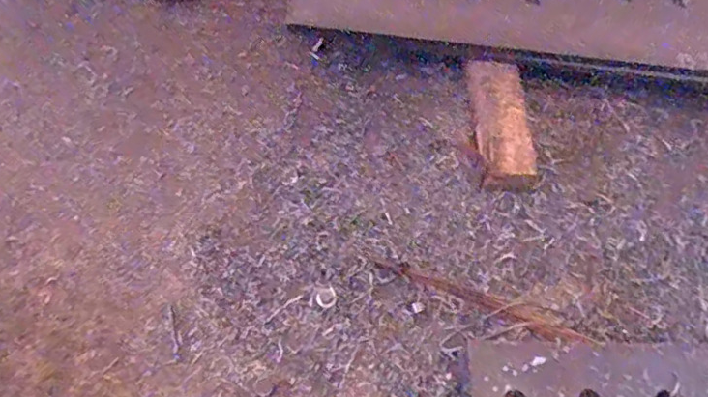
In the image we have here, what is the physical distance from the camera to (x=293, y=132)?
0.840 meters

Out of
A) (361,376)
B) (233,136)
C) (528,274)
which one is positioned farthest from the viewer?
(233,136)

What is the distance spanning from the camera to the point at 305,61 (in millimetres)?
919

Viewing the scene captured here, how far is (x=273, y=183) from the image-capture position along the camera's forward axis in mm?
789

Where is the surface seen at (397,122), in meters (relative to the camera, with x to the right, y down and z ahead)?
(0.065, -0.116, 0.865)

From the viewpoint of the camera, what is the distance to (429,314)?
0.704 m

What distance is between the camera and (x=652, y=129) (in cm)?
87.2

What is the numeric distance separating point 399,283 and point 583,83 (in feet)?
1.455

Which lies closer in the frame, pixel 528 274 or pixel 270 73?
pixel 528 274

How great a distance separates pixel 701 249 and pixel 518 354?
0.355 meters

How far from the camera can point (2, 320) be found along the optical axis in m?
0.682

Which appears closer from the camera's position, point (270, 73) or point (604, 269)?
point (604, 269)

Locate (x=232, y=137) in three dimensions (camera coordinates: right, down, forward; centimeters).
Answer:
(-17.9, -9.0, 83.2)

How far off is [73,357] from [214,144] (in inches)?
13.25

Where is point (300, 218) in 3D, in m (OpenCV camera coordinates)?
(-0.072, 0.027, 0.755)

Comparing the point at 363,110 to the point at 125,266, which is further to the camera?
the point at 363,110

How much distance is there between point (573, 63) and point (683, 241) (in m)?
0.309

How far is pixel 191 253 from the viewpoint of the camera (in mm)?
737

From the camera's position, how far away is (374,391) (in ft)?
2.186

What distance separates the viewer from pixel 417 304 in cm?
70.9

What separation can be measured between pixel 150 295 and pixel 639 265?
2.085 ft

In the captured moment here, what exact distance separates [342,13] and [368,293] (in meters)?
0.482

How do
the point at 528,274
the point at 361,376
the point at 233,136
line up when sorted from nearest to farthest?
1. the point at 361,376
2. the point at 528,274
3. the point at 233,136
